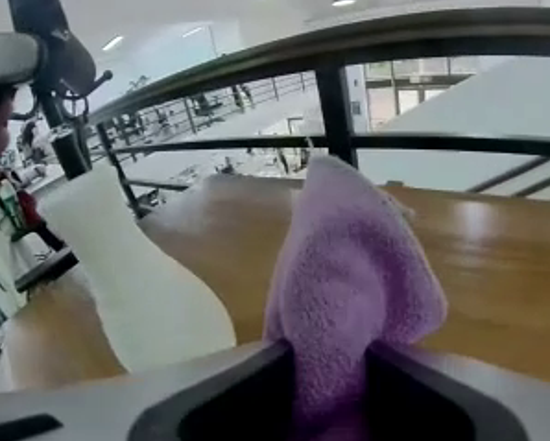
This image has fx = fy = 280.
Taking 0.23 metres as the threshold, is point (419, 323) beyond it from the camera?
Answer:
Nope.
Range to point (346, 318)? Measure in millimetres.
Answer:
99 millimetres.
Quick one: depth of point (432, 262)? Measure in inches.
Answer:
11.4 inches.
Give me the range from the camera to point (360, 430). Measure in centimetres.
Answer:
9.4 centimetres.
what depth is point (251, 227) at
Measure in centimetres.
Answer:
47.9 centimetres.
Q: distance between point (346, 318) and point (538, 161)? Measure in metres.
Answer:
1.994 metres.
